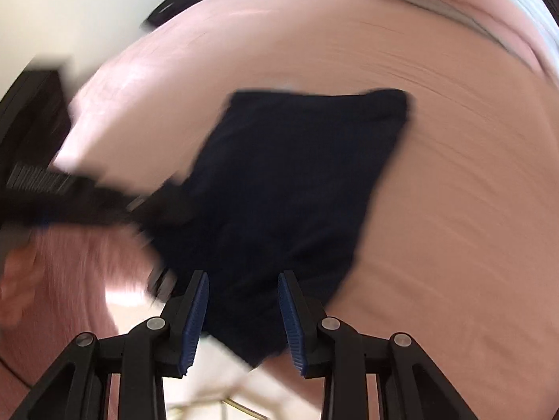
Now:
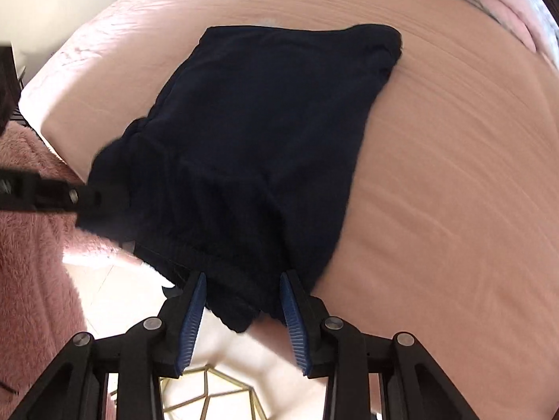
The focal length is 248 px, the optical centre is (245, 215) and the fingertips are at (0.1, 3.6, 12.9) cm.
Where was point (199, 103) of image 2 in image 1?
[226, 176]
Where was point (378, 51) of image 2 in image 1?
[387, 118]
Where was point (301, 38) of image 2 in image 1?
[319, 105]
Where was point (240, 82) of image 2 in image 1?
[262, 155]
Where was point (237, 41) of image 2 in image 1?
[260, 110]
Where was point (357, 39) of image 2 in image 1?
[368, 104]
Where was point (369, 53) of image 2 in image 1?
[379, 120]
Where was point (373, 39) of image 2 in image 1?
[383, 103]
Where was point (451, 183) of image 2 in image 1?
[446, 251]
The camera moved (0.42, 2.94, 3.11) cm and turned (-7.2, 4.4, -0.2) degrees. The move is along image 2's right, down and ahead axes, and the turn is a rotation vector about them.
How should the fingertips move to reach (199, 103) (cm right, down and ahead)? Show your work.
Same point in image 1: (226, 176)
Lens distortion: too large to triangulate
Depth by eye ≈ 18.0 cm
Right of the camera ≈ -3.7 cm
Down from the camera ≈ -8.8 cm
From the fingertips = (right, down, depth) - fingertips = (-3.7, -8.8, 18.0) - (0.1, 3.6, 12.9) = (-3.8, -12.4, 5.1) cm
Would the fingertips close on that exact spot? no
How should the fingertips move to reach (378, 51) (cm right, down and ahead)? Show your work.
Same point in image 1: (387, 118)
Lens distortion: too large to triangulate
Depth by eye ≈ 16.1 cm
Right of the camera ≈ 11.9 cm
Down from the camera ≈ -14.6 cm
From the fingertips = (right, down, depth) - fingertips = (11.9, -14.6, 16.1) - (0.1, 3.6, 12.9) = (11.8, -18.2, 3.2) cm
Would the fingertips close on that exact spot? no
